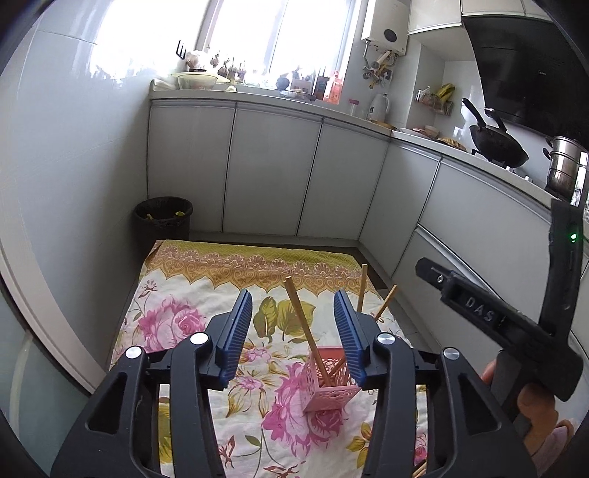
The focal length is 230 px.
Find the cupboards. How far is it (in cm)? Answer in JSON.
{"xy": [272, 172], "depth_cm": 103.1}
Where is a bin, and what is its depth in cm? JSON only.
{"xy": [164, 220], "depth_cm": 71.8}
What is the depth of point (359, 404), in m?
0.307
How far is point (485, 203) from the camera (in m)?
0.567
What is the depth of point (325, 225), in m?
1.268
